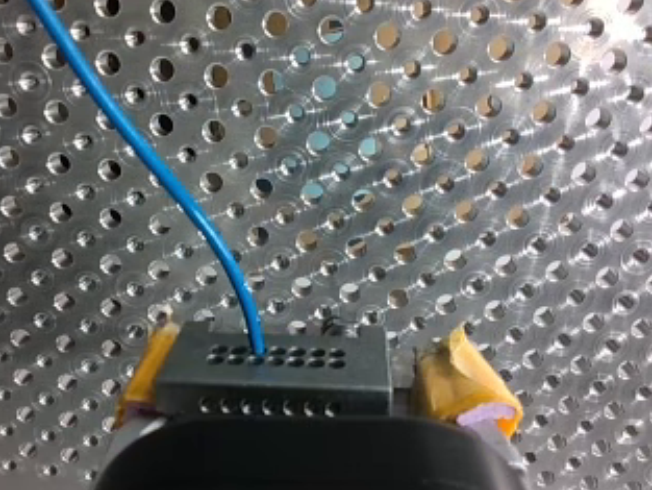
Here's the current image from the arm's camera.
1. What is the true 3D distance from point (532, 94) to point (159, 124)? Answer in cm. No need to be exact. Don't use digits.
fourteen centimetres
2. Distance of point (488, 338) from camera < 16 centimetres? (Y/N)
N
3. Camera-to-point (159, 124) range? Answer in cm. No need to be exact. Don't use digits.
twenty-four centimetres
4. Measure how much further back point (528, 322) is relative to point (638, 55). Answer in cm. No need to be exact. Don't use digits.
four centimetres
